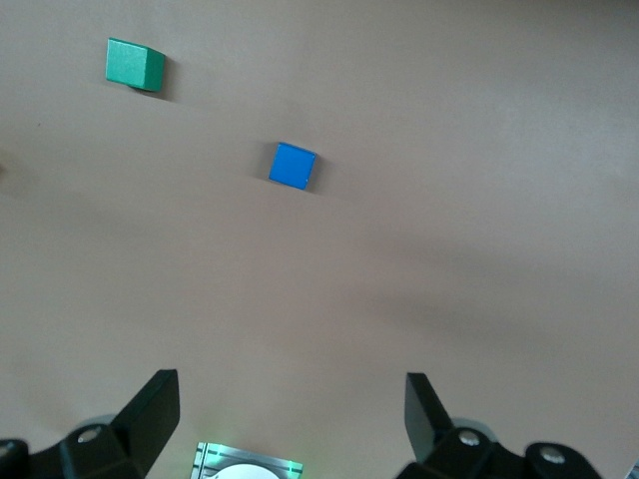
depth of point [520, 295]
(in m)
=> 0.608
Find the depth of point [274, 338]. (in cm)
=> 63.3
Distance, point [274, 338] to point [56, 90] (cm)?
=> 47.7
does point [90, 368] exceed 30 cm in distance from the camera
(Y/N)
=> Y
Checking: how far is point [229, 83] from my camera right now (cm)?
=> 52.1
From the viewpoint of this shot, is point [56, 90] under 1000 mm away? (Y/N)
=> Y
